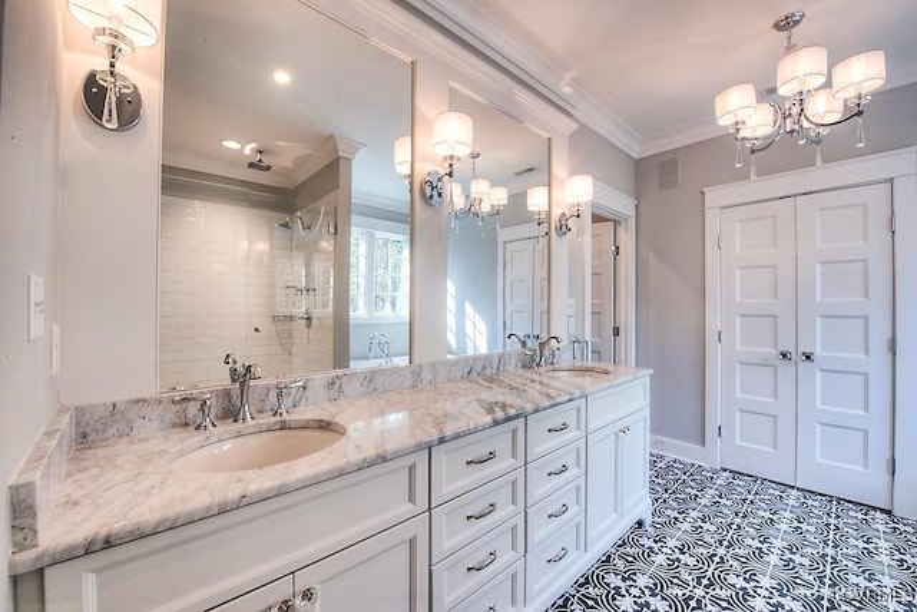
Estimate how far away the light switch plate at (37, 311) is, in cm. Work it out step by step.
Edges: (36, 274), (36, 341)
True size ≈ 13.1 cm
Apparent size = 341 − 274 = 67 px
Focal length ≈ 390 px
Distance = focal length × true size ÷ apparent size = 390 × 13.1 ÷ 67 = 76.3 cm
